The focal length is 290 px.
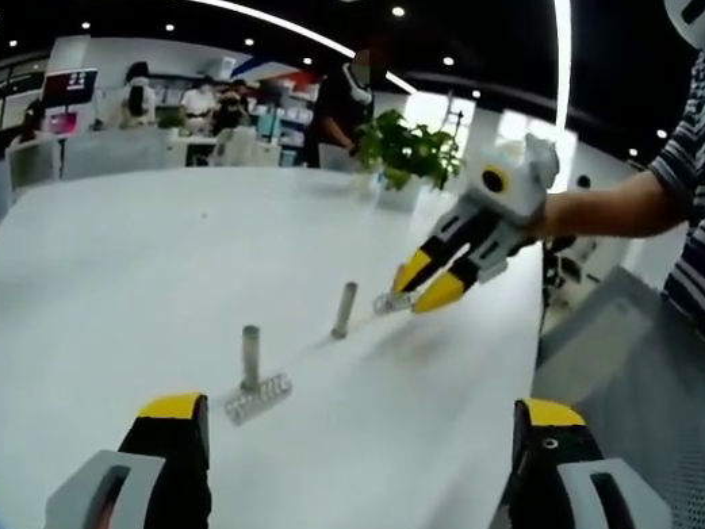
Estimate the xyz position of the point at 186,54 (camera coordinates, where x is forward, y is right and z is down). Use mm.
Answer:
(3066, -2714, -3333)

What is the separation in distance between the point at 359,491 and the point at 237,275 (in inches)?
11.05

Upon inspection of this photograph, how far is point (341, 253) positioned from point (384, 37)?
4.47 m

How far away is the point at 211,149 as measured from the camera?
250.4 cm

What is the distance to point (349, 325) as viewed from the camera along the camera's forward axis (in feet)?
0.98

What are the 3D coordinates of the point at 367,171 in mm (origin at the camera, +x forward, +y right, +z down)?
(926, 48, -313)

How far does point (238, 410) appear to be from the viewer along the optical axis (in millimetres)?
168

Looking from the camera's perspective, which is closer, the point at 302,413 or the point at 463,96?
the point at 302,413

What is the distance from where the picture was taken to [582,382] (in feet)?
0.77

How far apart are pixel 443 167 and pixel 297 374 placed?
2.763 ft

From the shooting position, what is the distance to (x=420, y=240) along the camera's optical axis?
66.1cm

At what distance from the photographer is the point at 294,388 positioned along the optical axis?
205 millimetres

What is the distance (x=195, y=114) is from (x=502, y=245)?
12.384 feet

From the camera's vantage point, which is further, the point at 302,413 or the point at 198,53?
the point at 198,53

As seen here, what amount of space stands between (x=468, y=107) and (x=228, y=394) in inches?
206.54

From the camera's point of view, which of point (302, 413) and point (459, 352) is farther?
point (459, 352)

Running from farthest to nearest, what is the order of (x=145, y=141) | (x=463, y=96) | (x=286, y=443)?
(x=463, y=96), (x=145, y=141), (x=286, y=443)

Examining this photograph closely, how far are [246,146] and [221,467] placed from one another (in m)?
2.82

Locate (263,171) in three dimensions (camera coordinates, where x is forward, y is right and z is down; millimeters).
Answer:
(1119, -377, -390)

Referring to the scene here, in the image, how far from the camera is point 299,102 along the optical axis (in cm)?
396.5

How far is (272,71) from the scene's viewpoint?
13.555 feet

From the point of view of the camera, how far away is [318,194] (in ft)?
2.94

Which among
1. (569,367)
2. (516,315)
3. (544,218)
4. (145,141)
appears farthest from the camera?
(145,141)
